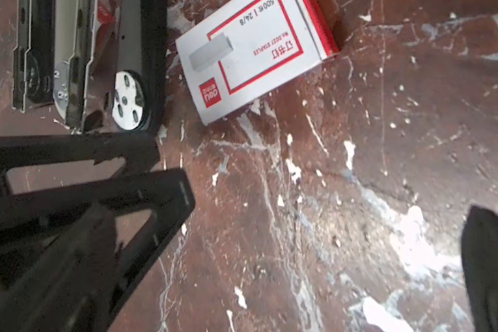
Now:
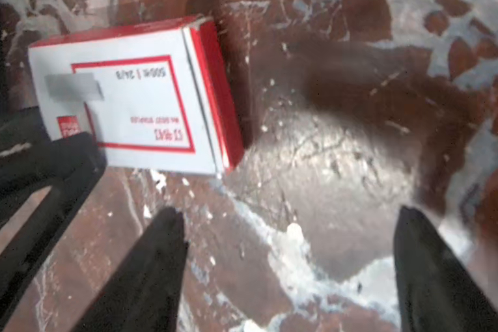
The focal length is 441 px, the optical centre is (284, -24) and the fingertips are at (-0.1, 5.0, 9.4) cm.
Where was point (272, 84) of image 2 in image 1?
[401, 89]
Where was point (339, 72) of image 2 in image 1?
[458, 79]
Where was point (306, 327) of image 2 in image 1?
[422, 301]
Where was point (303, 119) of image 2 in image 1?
[426, 117]
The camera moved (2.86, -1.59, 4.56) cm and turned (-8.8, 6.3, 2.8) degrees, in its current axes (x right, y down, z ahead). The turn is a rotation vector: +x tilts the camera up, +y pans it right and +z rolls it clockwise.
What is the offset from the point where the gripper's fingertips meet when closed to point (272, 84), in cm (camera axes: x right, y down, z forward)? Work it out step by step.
In image 1: (401, 89)
Lens distortion: small
Without the rotation = (401, 89) rotated by (8.8, -6.3, -2.8) degrees = (351, 13)
Disparity in x = 351 - 272 = 79 px
Pixels from centre = 351 - 284 = 67 px
Depth = (focal length * move right - pixels from centre * move ahead) / disparity = (441 * 2.86 - 67 * 4.56) / 79 = (1261.26 - 305.52) / 79 = 955.74 / 79 = 12.1 cm
Right of the camera ≈ -0.3 cm
Down from the camera ≈ 2.8 cm
Offset = (right, down, depth) - fingertips = (-0.3, 2.8, 12.1) - (-0.1, 5.0, 9.4) = (-0.2, -2.2, 2.7) cm
Would closing now pinch that exact spot? no
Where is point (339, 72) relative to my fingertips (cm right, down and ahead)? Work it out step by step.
In image 1: (458, 79)
Lens distortion: small
Without the rotation = (458, 79) rotated by (8.8, -6.3, -2.8) degrees = (404, 0)
Disparity in y = 0 - 72 = -72 px
Pixels from centre = 0 - (-24) = 24 px
Depth = (focal length * move down - pixels from centre * move ahead) / disparity = (441 * (-1.59) - 24 * 4.56) / (-72) = (-701.19 - 109.44) / (-72) = -810.63 / (-72) = 11.3 cm
Right of the camera = (x - centre x) * depth / focal length = (339 - 284) * 11.3 / 441 = 1.4 cm
Down from the camera = (y - centre y) * depth / focal length = (72 - (-24)) * 11.3 / 441 = 2.5 cm
Offset = (right, down, depth) - fingertips = (1.4, 2.5, 11.3) - (-0.1, 5.0, 9.4) = (1.5, -2.5, 1.9) cm
Would closing now pinch that exact spot? no
